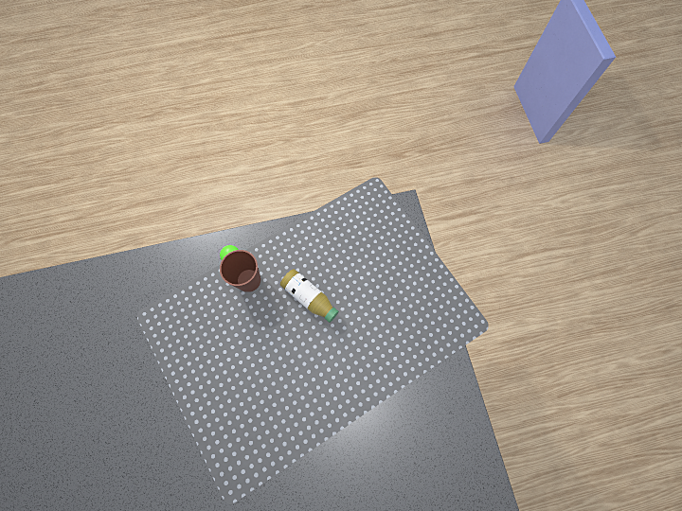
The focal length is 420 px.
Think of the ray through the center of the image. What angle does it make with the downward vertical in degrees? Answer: approx. 19 degrees
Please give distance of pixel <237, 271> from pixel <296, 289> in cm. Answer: approx. 14cm
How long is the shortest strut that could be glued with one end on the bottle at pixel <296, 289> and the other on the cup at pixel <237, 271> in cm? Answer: approx. 4cm
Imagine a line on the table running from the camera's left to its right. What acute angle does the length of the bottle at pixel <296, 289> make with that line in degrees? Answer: approx. 41 degrees
